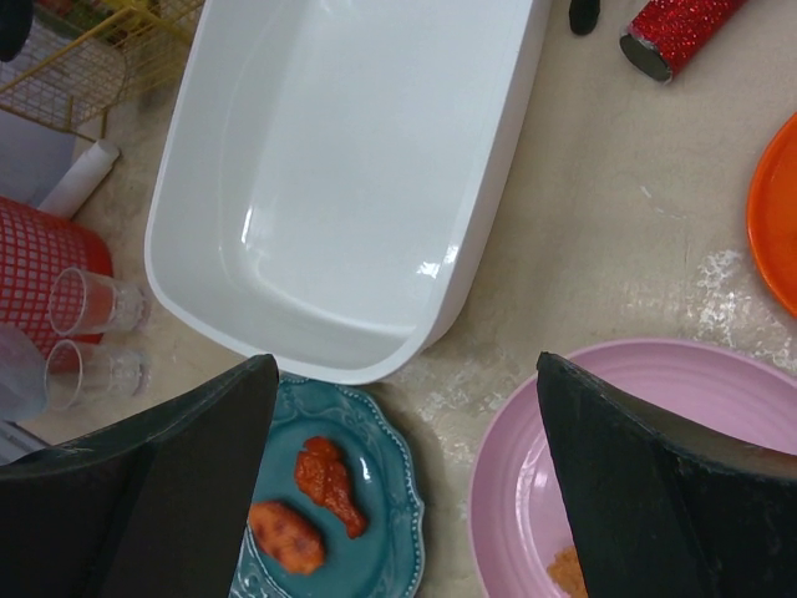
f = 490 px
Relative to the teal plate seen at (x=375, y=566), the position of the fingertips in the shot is higher.
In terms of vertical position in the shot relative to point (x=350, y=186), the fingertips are further down.
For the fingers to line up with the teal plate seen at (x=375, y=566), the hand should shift 2.1cm left.
